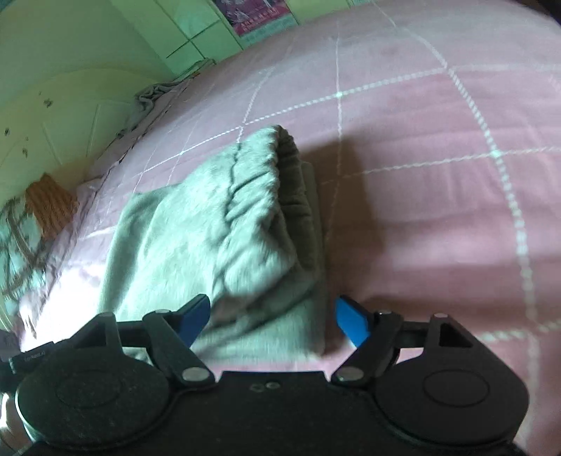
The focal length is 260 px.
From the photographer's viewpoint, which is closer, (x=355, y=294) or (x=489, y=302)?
(x=489, y=302)

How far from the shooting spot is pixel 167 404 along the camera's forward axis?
0.146ft

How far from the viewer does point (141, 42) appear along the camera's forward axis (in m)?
1.371

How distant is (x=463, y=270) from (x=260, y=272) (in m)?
0.126

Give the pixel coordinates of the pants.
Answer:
(217, 232)

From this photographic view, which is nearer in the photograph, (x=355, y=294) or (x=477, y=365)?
(x=477, y=365)

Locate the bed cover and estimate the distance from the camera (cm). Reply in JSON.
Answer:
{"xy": [438, 175], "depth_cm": 17.4}

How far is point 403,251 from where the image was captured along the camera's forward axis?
6.37 inches

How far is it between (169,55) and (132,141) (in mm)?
1274

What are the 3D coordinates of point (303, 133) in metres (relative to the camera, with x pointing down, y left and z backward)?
(-0.129, -0.035, -0.293)

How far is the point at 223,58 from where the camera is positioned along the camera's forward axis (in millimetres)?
1554

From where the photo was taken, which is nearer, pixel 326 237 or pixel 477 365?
pixel 477 365

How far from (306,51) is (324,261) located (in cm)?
53.8

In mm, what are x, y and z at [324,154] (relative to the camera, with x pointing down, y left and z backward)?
(-89, -51, -255)

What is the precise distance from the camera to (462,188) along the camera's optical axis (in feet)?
0.517

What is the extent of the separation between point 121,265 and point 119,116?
1.404m

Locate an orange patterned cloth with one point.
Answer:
(49, 207)

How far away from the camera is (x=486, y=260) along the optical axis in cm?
12.5

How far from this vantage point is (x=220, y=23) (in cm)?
131.8

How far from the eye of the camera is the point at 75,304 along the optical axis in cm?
40.6
